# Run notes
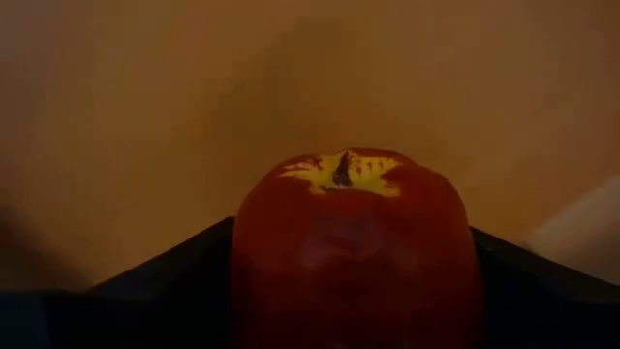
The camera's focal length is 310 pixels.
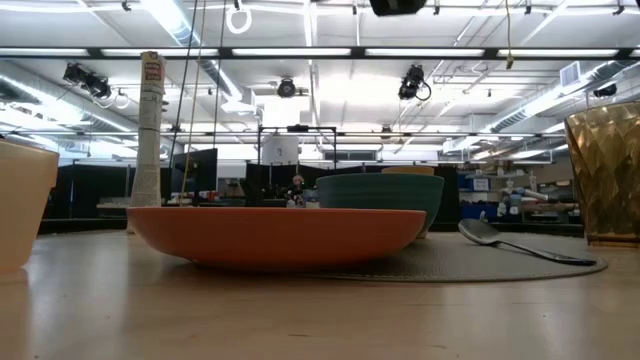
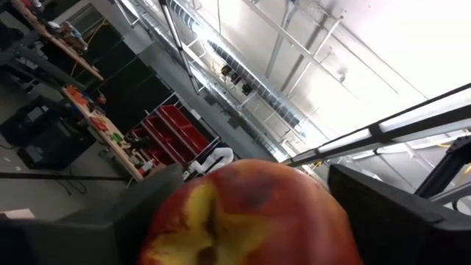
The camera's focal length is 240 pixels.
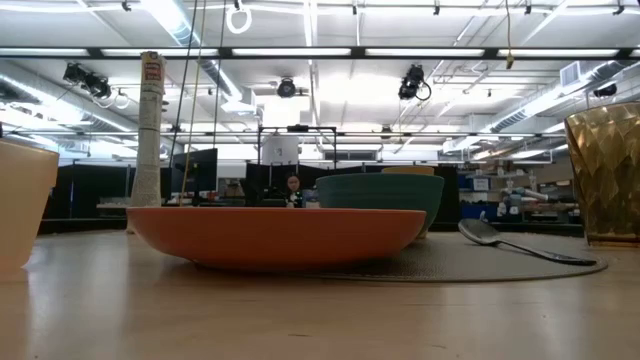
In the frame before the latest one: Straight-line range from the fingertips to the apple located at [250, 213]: 0.045 m.
